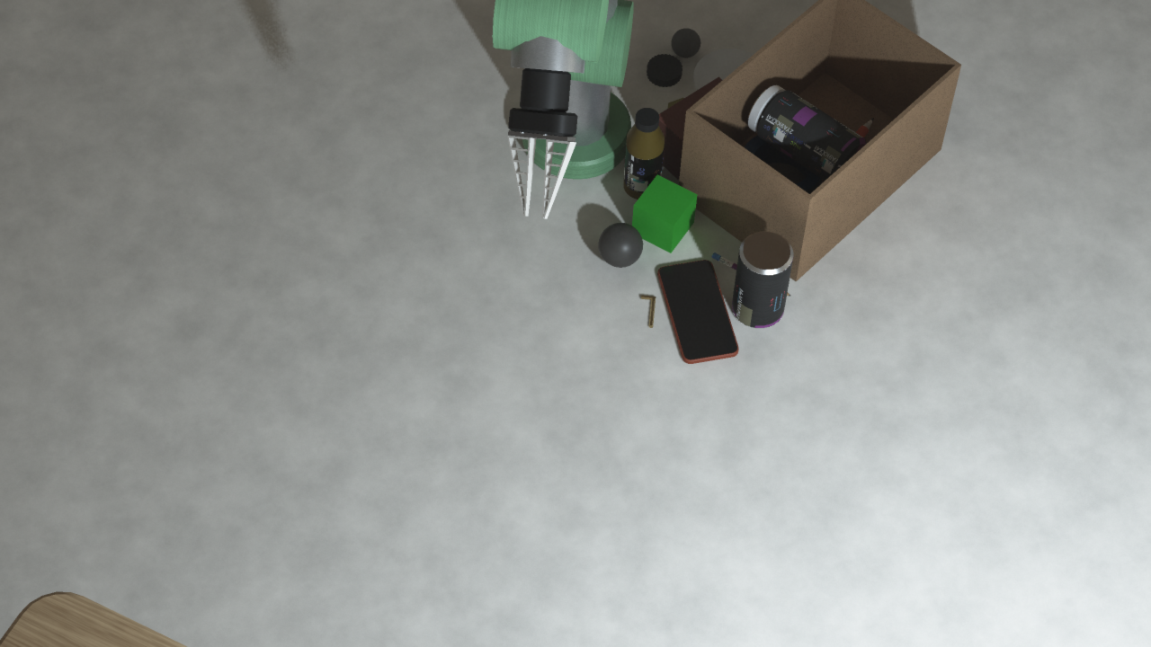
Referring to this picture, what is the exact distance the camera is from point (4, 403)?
9.587 ft

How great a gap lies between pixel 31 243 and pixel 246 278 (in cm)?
28.1

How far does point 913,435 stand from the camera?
9.621ft

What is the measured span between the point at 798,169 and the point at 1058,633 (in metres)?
0.72

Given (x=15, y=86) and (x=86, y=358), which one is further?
(x=15, y=86)

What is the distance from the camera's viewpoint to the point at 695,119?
9.819 ft

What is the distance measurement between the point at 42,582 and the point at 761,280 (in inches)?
36.27

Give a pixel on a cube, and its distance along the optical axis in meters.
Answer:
(664, 213), 3.043 meters

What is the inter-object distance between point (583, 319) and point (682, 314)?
124mm

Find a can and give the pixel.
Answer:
(762, 279)

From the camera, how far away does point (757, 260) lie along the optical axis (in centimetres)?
292.6

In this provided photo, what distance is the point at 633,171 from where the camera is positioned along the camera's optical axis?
121.50 inches

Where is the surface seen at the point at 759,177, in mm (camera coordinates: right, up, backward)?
(226, 180, -2971)

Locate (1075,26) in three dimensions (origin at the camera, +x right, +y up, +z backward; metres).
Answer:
(0.688, 0.409, -3.323)

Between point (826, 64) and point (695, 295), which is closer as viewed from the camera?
point (695, 295)

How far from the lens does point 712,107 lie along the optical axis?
3.04m

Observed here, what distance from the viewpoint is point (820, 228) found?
9.880 ft

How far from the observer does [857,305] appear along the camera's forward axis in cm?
304.2
